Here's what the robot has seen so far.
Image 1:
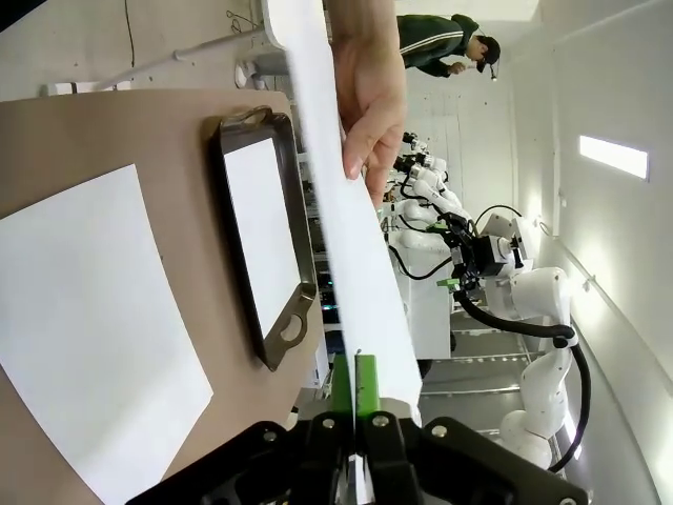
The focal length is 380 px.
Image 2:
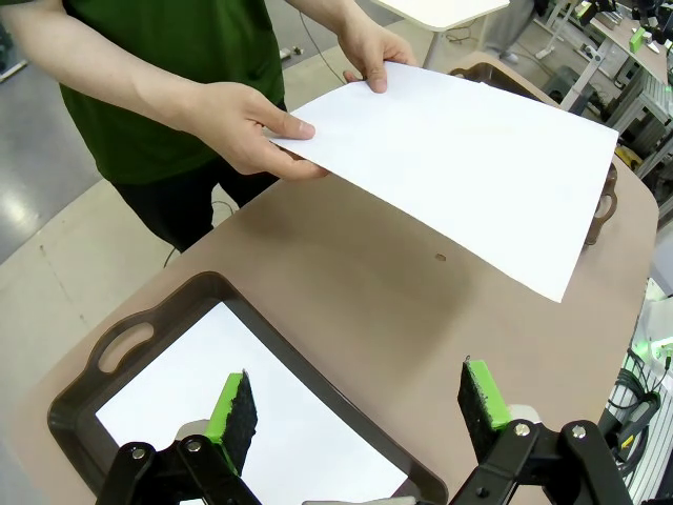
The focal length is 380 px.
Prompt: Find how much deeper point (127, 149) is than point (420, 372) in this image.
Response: 0.2 ft.

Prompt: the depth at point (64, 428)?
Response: 1.1 ft.

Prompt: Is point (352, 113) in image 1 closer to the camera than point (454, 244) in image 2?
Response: Yep.

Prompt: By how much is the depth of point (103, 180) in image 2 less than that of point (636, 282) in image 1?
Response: 2.2 ft.

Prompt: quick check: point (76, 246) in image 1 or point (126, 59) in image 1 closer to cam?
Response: Point (76, 246) in image 1.

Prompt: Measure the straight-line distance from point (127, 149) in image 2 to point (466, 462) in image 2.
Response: 2.1 ft.

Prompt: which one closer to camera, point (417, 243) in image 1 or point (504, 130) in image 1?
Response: Point (417, 243) in image 1.

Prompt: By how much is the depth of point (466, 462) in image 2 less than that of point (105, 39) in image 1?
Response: 2.6 ft.

